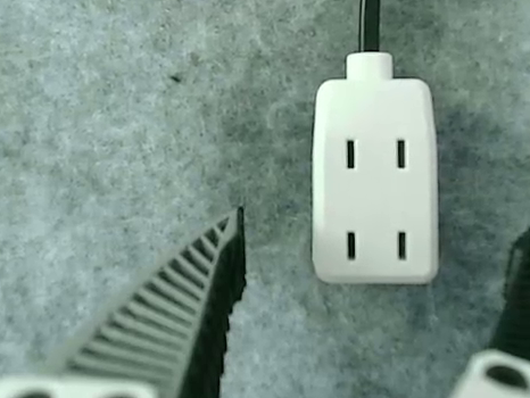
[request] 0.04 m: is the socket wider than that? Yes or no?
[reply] No
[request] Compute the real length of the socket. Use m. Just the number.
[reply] 0.052
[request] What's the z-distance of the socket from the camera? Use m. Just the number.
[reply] 0.114
